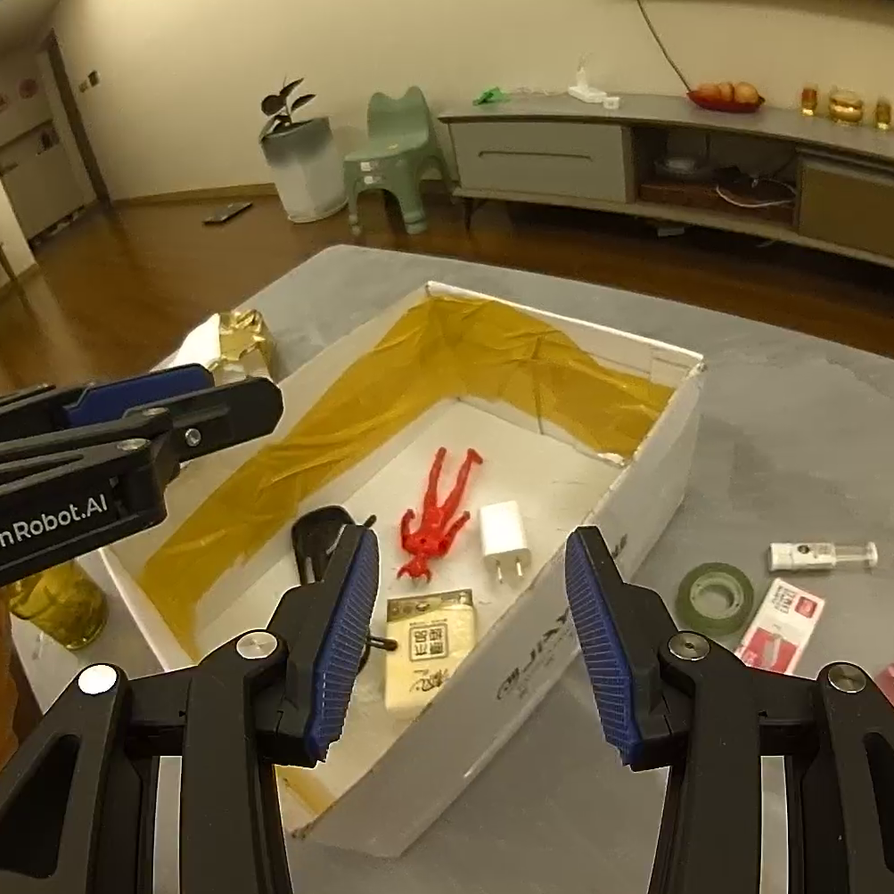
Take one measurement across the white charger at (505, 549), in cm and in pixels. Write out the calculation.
Real size ≈ 5.1 cm
Edge pixels: (495, 503), (512, 578)
Apparent size = √((512 − 495)² + (578 − 503)²) = 77 px
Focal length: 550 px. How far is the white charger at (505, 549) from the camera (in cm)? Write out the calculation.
Distance from the camera = focal length × real size ÷ apparent size = 550 × 5.1 ÷ 77 = 36.4 cm
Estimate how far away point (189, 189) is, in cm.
343.2
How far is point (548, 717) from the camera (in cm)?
26.7
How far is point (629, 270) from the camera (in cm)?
152.4
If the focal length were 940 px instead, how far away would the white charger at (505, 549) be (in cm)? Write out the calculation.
Distance from the camera = focal length × real size ÷ apparent size = 940 × 5.1 ÷ 77 = 62.3 cm
